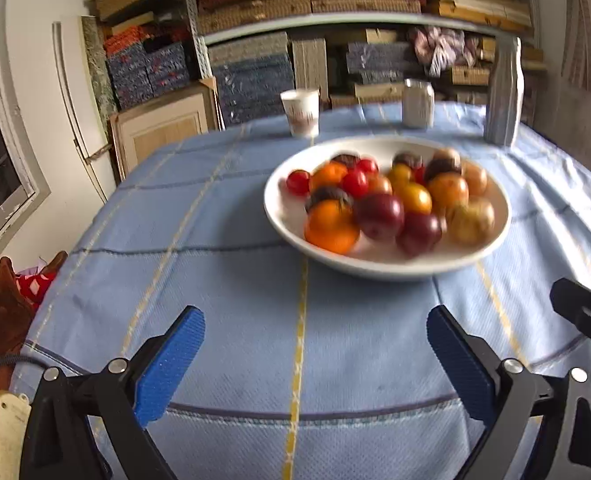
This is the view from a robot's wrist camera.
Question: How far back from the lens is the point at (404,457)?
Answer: 11.0 centimetres

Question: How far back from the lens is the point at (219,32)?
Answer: 98.2 centimetres

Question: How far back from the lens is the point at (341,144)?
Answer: 35.2 centimetres

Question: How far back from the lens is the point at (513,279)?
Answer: 18.2 centimetres

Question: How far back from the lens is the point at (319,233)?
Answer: 20.9 centimetres

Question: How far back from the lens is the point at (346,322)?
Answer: 19.1 centimetres

